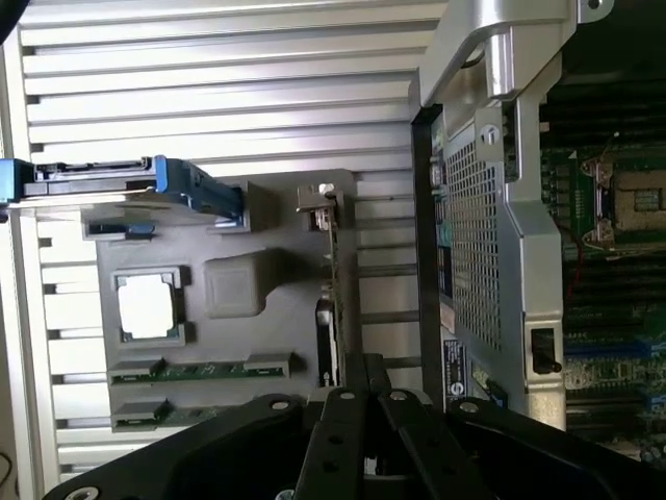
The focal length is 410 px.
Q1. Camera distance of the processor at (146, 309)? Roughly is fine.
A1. approximately 13 inches

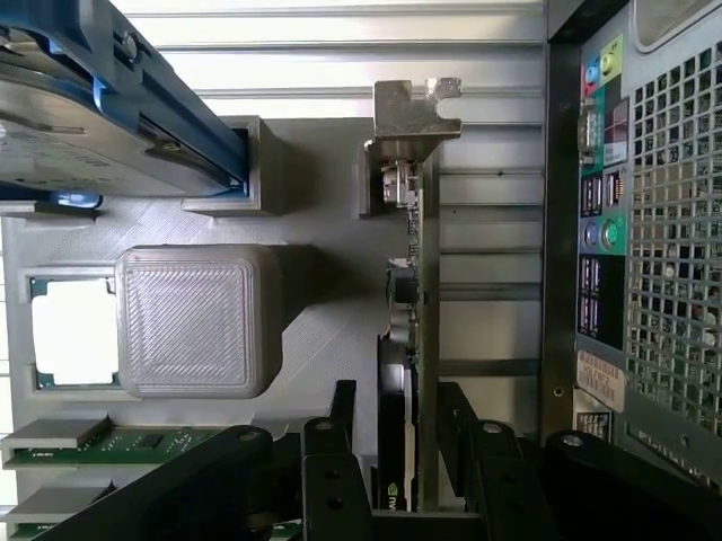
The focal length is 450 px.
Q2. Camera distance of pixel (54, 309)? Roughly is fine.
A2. approximately 8 inches

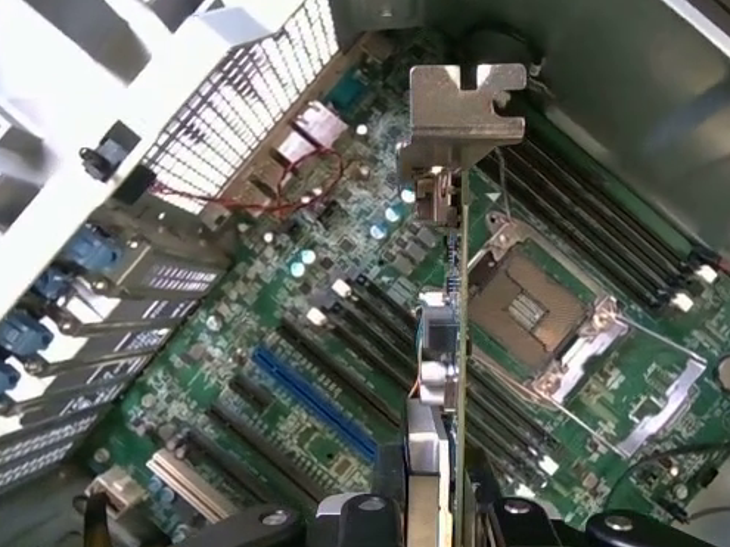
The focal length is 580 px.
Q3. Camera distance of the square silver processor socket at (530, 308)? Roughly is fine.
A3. approximately 13 inches

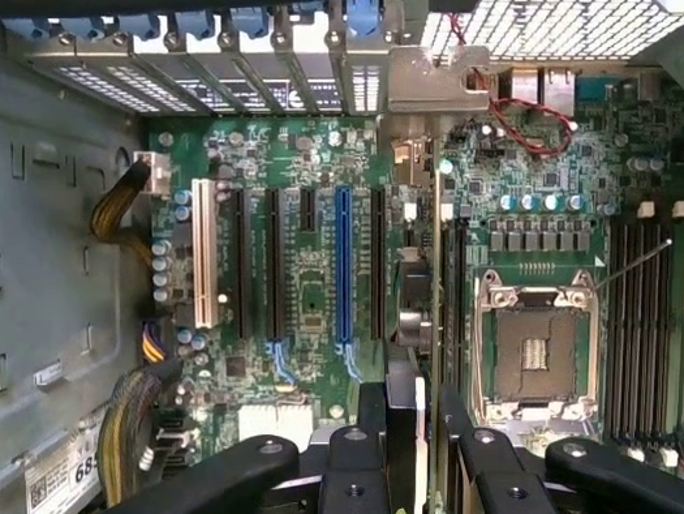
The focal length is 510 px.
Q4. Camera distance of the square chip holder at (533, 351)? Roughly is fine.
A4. approximately 12 inches

